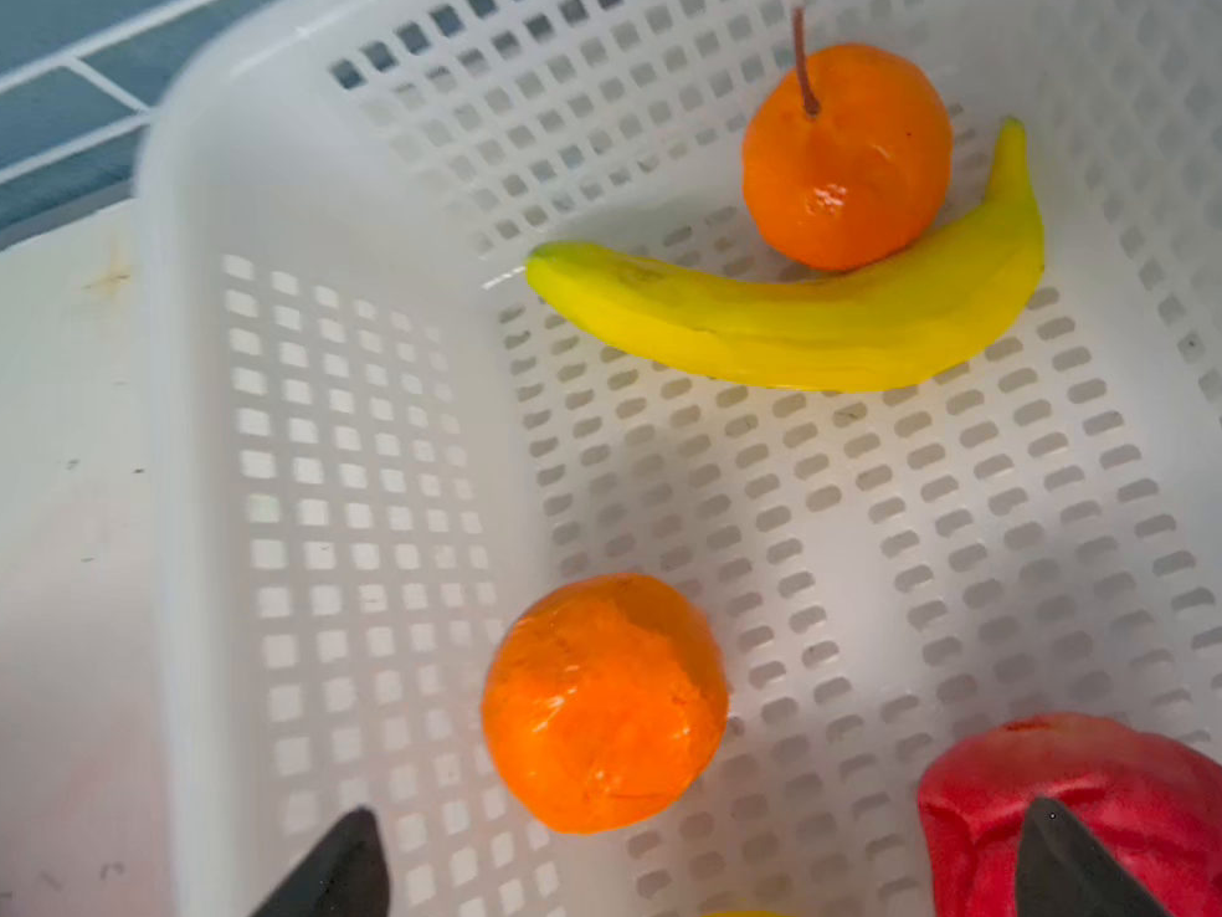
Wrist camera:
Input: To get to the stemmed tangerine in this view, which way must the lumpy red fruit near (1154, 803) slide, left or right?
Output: left
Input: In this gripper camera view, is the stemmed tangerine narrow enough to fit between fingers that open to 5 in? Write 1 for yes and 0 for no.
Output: 1
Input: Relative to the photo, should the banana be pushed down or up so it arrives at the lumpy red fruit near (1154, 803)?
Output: down
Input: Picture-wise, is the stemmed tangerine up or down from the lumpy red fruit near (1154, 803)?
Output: up
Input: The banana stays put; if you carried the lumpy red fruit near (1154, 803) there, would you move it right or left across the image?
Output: left
